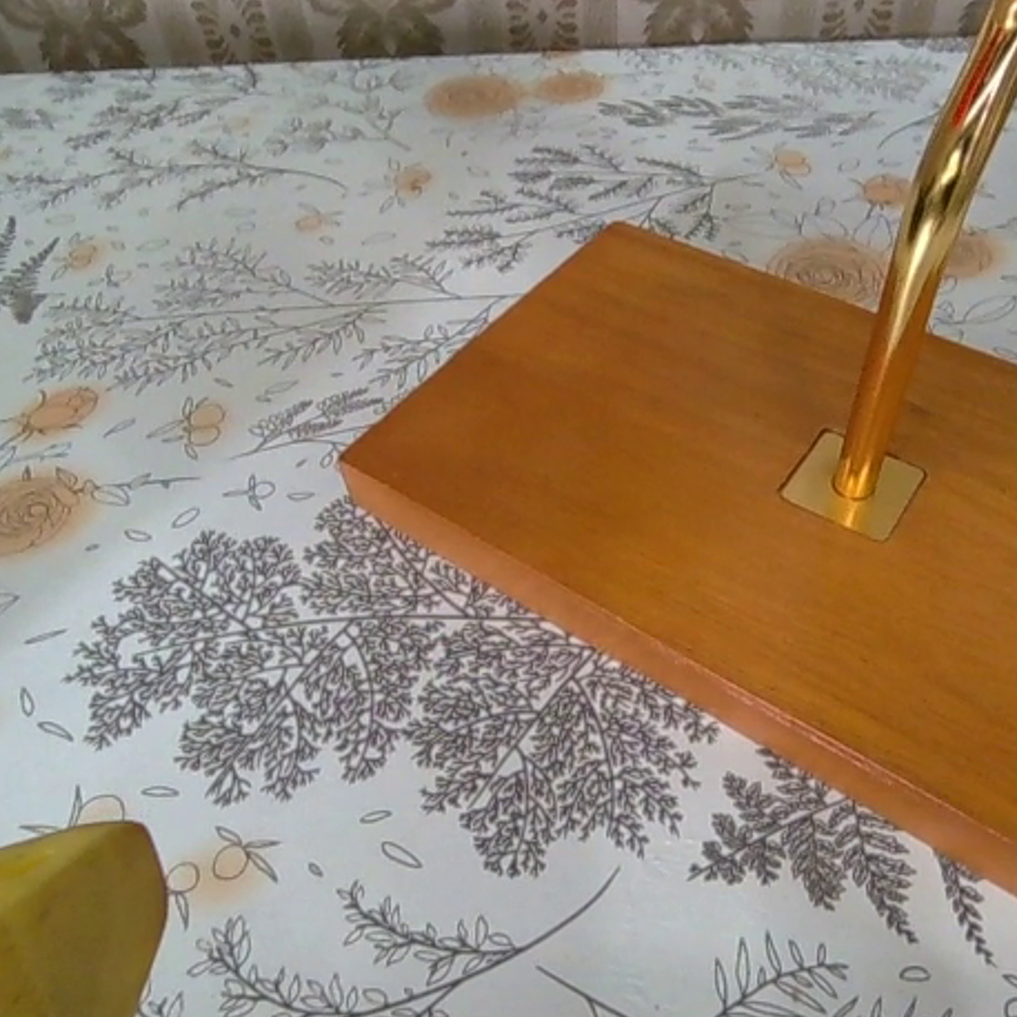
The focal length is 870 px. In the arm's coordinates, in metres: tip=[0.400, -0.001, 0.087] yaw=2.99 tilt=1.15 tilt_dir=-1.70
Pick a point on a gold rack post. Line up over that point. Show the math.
Gold rack post: at (922, 245)
Going straight down, the gripper lands at: (612, 1013)
Gap right in the picture ≈ 0.059 m
Gap up in the picture ≈ 0.099 m
Picture right, in the arm's axes = (cos(yaw), sin(yaw)) = (cos(2.99), sin(2.99)) = (-0.989, 0.151)
Picture up, in the arm's axes = (-sin(yaw), cos(yaw)) = (-0.151, -0.989)
Move = gap right · picture right + gap up · picture up = 0.059 · (-0.989, 0.151) + 0.099 · (-0.151, -0.989) = (-0.073, -0.089) m
New position = tip + move = (0.400, -0.001) + (-0.073, -0.089) = (0.327, -0.090) m
Length of the move = √((-0.073)² + (-0.089)²) = 0.115 m
Lined up before the move (within 0.02 m)? 0.115 ≥ 0.02, so no
